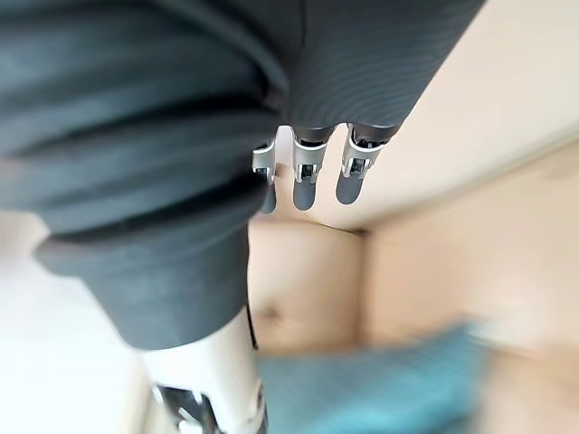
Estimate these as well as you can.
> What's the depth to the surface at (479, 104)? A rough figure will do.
21 cm
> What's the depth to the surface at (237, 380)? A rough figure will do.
8 cm
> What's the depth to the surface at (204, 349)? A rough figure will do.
7 cm
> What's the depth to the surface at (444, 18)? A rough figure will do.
7 cm
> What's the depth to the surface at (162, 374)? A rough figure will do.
8 cm
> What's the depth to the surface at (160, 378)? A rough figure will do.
8 cm
